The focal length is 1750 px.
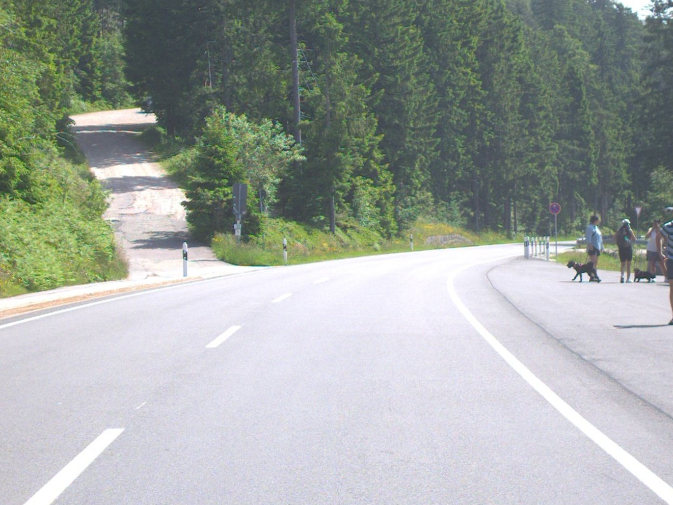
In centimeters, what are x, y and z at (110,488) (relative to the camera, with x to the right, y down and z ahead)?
(-127, 132, 982)

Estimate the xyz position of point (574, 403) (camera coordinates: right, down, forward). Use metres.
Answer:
(1.98, 1.24, 14.51)

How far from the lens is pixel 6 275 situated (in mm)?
39242

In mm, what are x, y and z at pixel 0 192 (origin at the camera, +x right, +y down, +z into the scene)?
(-8890, -1569, 46019)

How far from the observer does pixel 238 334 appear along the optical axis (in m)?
22.5

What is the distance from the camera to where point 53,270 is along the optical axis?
41.6 metres

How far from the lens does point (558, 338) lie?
22.0 m

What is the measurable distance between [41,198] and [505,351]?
32386mm

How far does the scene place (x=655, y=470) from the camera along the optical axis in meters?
10.7

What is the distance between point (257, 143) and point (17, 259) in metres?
39.2

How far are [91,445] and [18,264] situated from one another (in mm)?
29237

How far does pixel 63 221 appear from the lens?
49.3m

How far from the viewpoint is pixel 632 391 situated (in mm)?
15530

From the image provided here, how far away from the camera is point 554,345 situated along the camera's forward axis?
20962mm

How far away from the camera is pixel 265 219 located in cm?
7791

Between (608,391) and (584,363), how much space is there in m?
2.98

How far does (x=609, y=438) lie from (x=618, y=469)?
1.56 meters

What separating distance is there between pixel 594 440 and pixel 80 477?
3768 mm
